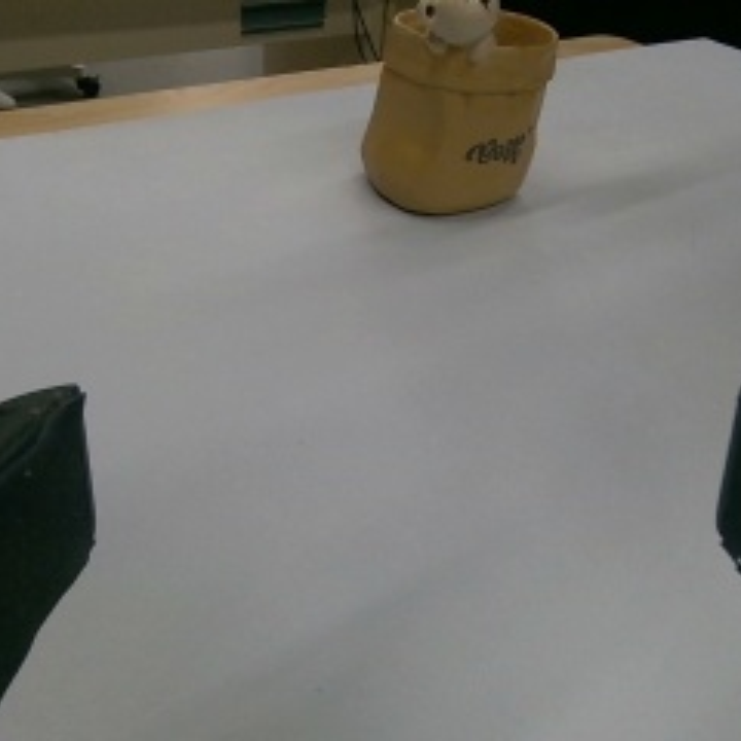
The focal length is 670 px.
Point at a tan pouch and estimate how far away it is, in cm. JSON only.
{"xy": [455, 115], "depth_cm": 29.2}
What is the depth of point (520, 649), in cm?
16.3
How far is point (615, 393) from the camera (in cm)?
23.7
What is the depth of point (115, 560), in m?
0.174
